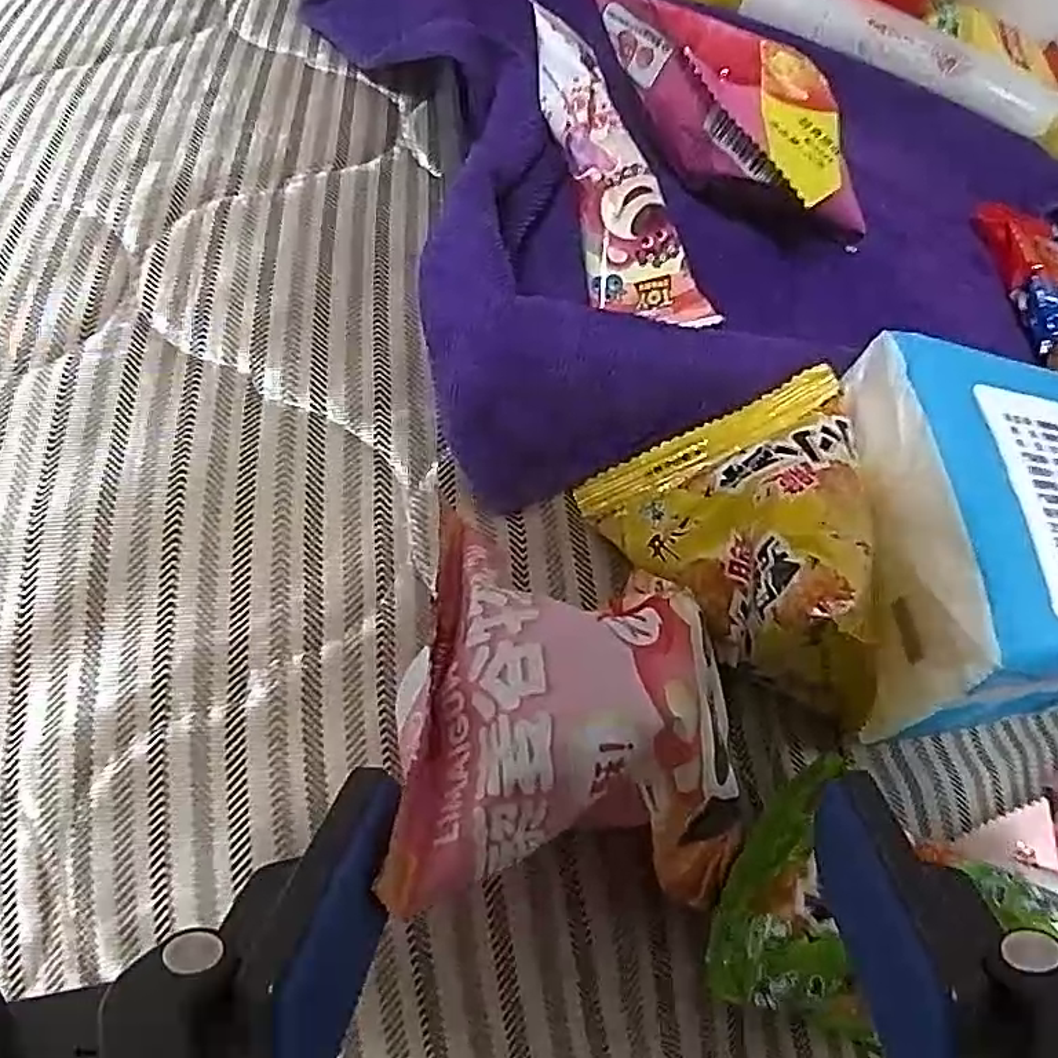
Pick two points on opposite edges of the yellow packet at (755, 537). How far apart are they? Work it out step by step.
Physical size ≈ 8.2 cm
Opposite edges: (699, 425), (851, 730)
Size in pixels = √((851 − 699)² + (730 − 425)²) = 341 px
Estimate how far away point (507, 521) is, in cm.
19.8
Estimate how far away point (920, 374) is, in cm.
18.9
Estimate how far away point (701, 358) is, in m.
0.194
